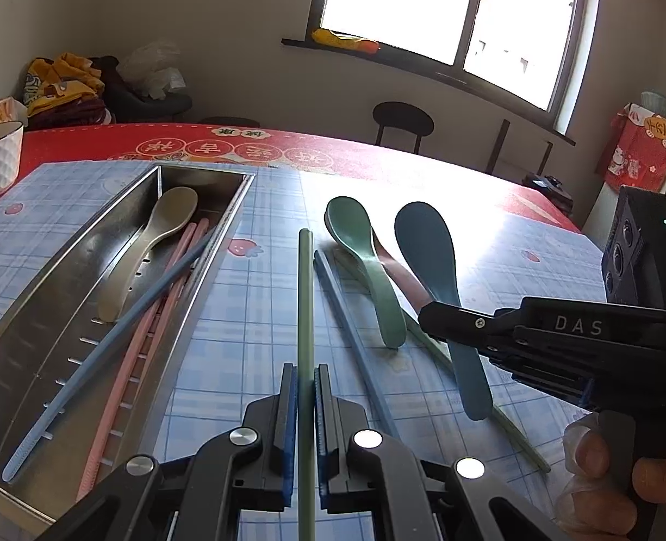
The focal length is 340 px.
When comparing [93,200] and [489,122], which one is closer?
[93,200]

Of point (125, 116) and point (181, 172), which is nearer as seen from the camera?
point (181, 172)

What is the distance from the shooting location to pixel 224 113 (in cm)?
112.9

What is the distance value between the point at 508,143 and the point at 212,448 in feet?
5.665

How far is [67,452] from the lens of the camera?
99 mm

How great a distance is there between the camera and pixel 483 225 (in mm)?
413

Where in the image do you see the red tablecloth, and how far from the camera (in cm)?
(361, 154), 54.2 cm

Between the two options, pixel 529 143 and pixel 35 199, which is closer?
pixel 35 199

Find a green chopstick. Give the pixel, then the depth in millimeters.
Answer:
(305, 306), 132 millimeters

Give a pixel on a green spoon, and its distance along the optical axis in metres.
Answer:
[382, 285], 0.219 metres

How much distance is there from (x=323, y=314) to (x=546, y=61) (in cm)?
196.7

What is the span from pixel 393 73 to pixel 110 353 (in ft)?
4.423

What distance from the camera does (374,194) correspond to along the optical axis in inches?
15.74

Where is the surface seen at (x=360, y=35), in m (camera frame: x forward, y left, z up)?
(1.145, -0.138, 0.982)

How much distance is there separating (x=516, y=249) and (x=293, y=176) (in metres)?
0.294

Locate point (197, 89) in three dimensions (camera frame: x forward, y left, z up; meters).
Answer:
(1.048, 0.490, 0.685)

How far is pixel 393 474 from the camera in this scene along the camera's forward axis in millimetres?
63

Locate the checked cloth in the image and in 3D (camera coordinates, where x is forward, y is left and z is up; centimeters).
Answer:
(252,317), at (19.9, 4.9, -2.8)

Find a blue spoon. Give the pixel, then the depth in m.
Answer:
(442, 295), 0.196 m

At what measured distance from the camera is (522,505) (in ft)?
0.162

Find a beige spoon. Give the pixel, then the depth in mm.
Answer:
(171, 213), 247 mm

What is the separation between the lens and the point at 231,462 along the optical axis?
0.212 feet

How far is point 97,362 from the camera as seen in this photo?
137mm
